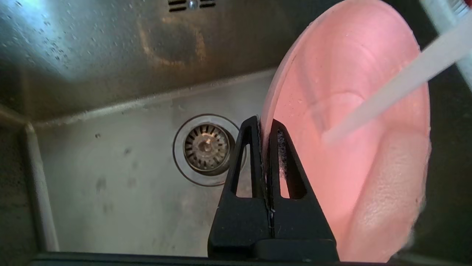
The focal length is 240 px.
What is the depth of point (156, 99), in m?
0.36
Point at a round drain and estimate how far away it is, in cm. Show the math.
Pixel: (207, 134)
Edges: (193, 182), (212, 114)
Size in pixels = sqrt((212 - 193)^2 + (182 - 114)^2) = 71 px
Physical size: about 10.8 cm
Depth = focal length * physical size / size in pixels = 240 * 10.8 / 71 = 36.5 cm
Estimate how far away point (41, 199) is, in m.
0.30
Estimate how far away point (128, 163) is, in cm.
33.5
